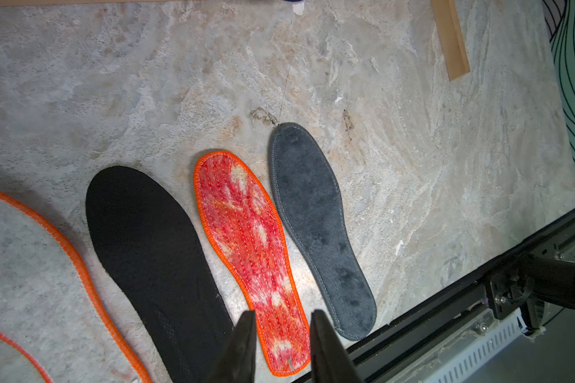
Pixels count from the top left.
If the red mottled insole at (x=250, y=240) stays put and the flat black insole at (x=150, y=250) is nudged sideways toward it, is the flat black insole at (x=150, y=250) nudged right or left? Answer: right
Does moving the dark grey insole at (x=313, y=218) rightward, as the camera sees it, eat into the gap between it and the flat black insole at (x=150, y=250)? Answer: no
